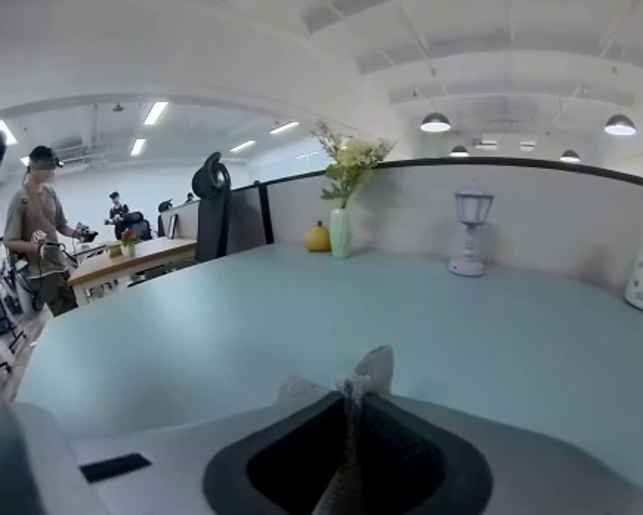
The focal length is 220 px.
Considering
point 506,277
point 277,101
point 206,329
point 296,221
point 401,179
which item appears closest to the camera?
point 206,329

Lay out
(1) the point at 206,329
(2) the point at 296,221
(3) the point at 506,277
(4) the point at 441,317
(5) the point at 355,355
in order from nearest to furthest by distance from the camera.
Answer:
(5) the point at 355,355, (4) the point at 441,317, (1) the point at 206,329, (3) the point at 506,277, (2) the point at 296,221

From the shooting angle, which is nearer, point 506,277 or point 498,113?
point 506,277

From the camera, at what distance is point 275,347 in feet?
0.788

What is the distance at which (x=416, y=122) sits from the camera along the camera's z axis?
5.115 metres

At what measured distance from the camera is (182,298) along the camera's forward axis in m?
0.410

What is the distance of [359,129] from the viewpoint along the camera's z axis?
4052 mm

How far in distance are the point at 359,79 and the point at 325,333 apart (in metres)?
5.040

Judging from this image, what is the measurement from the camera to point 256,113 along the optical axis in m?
2.644

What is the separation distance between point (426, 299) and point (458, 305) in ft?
0.165

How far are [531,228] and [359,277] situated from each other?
0.405 meters

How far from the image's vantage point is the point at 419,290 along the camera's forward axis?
0.343 m

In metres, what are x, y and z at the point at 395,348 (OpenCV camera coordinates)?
(0.076, 0.096, 0.212)

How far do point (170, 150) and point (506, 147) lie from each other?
746.7 cm

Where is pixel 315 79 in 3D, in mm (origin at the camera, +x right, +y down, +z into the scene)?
(-177, -2734, 2986)

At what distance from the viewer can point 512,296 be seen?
276mm

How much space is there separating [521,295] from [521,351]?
17.0 centimetres

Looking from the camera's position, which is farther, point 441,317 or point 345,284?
point 345,284

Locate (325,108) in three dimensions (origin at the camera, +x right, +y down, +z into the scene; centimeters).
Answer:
(0.7, -240.5, 329.5)

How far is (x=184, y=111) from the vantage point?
11.153 ft

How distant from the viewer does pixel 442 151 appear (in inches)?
195.91

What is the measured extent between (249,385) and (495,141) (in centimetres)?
647.9

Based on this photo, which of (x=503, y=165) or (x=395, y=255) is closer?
(x=503, y=165)
